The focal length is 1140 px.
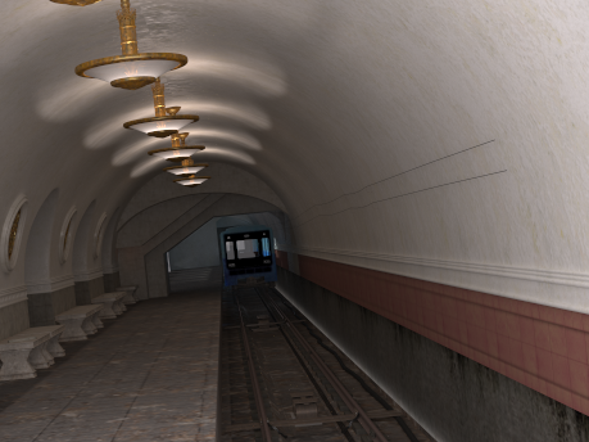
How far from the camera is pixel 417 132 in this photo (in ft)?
35.8

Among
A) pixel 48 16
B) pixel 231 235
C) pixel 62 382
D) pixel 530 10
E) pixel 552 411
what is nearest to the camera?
pixel 530 10

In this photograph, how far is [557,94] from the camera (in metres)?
6.75

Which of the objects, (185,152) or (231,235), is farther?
(231,235)

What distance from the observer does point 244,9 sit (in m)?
11.0

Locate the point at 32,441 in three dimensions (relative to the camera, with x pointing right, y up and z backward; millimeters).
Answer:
(-2368, -2000, -10105)

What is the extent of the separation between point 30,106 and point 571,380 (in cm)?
808

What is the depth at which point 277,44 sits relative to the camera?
12.2m

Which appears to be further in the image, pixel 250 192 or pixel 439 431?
pixel 250 192

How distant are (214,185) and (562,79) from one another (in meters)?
27.8

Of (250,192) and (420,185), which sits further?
(250,192)

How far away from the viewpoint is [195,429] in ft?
32.9

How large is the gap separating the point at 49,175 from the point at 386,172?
6.95 meters

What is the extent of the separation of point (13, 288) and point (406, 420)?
21.0ft

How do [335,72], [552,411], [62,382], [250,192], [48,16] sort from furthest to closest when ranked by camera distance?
[250,192], [62,382], [335,72], [48,16], [552,411]

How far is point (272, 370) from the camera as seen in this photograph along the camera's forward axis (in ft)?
77.0

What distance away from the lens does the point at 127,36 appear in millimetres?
9958

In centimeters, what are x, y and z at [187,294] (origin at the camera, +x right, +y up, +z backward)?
(-337, -234, -3589)

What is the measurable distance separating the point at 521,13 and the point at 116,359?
1176cm

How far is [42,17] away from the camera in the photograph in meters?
10.4

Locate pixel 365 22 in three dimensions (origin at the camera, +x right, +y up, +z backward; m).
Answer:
(0.56, 1.59, -9.29)

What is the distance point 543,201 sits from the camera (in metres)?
7.87

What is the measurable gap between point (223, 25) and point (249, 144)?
42.9 feet
